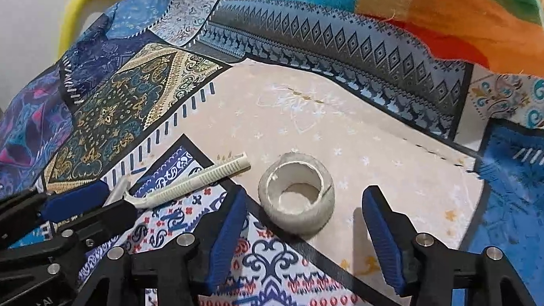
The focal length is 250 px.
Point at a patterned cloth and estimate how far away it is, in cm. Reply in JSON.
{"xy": [431, 74], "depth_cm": 18.8}
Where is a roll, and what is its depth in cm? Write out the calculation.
Position in the image: (294, 169)
Opposite edges: (270, 166), (326, 221)
Size in the image = √((326 − 270)² + (221 − 166)²) = 78 px
True size ≈ 4.0 cm
Depth = focal length × true size / size in the image = 250 × 4.0 / 78 = 12.8 cm
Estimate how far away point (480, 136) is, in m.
0.184
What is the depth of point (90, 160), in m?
0.171
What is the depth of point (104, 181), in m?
0.135
